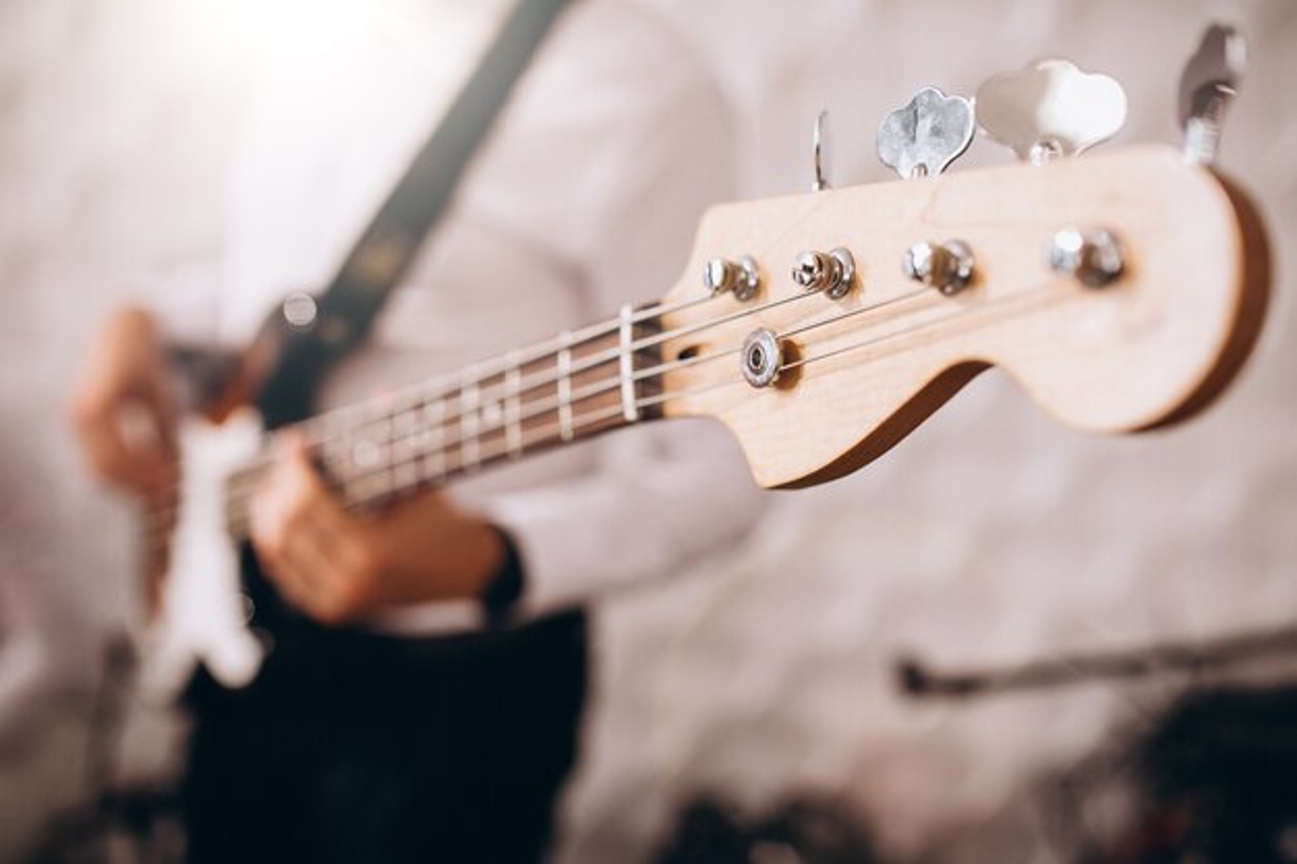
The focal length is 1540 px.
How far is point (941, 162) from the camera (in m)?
0.486
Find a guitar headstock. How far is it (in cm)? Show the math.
Pixel: (964, 303)
Opposite edges: (661, 349), (1266, 253)
Size in pixels = √((1266 - 661)² + (349 - 253)²) = 613 px
Physical size ≈ 18.8 cm
Depth = focal length · physical size / size in pixels = 1540 · 18.8 / 613 = 47.2 cm
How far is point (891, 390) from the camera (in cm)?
48.8
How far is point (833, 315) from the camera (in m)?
0.506
